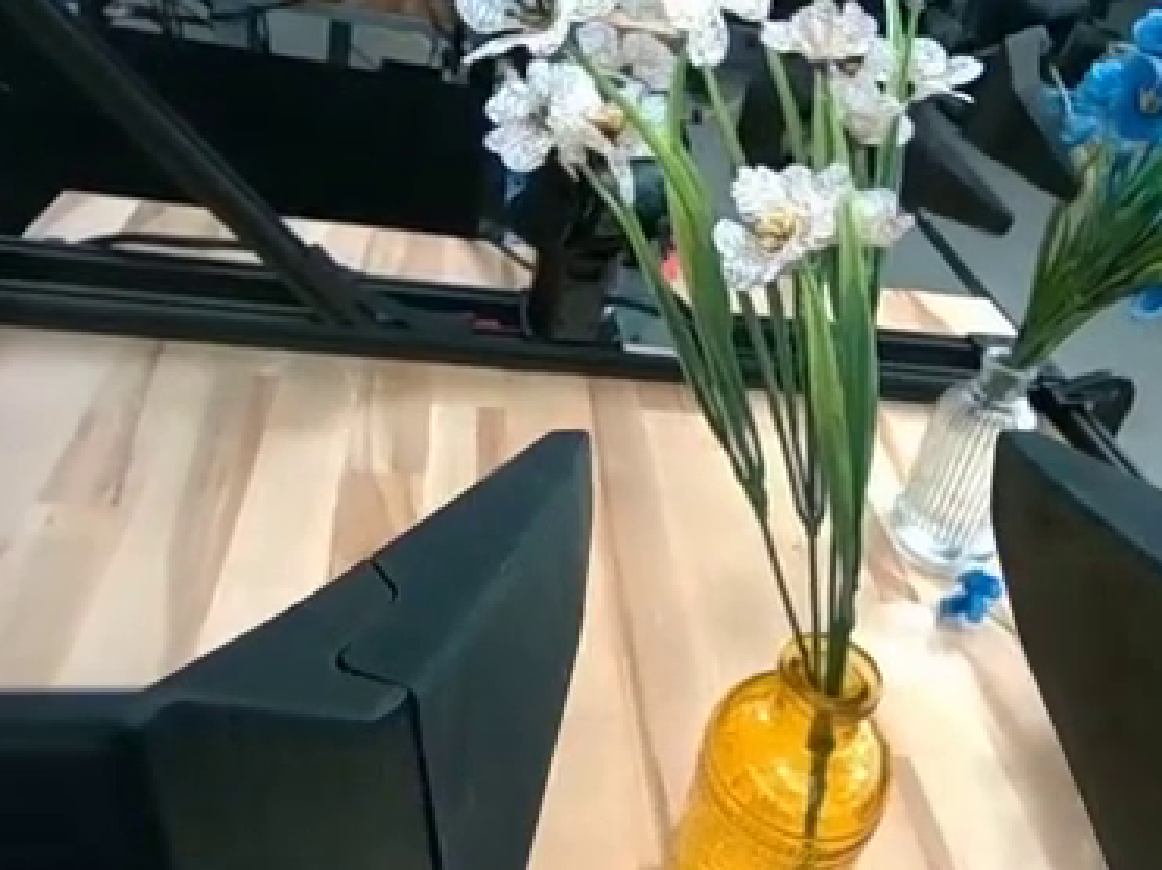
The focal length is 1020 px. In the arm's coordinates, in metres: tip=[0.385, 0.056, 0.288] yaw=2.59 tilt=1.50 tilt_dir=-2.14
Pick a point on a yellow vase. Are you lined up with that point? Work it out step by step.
Yellow vase: pixel (765, 802)
Going straight down, the gripper lands: below the picture
Offset right in the picture ≈ 0.046 m
Offset up in the picture ≈ 0.134 m
Picture right, in the arm's axes = (cos(yaw), sin(yaw)) = (cos(2.59), sin(2.59)) = (-0.852, 0.524)
Picture up, in the arm's axes = (-sin(yaw), cos(yaw)) = (-0.524, -0.852)
Move = offset right × picture right + offset up × picture up = 0.046 × (-0.852, 0.524) + 0.134 × (-0.524, -0.852) = (-0.109, -0.090) m
Target = tip + move = (0.385, 0.056) + (-0.109, -0.090) = (0.276, -0.034) m
Distance to move = √((-0.109)² + (-0.090)²) = 0.141 m
Lined up (within 0.02 m)? 0.141 ≥ 0.02, so no
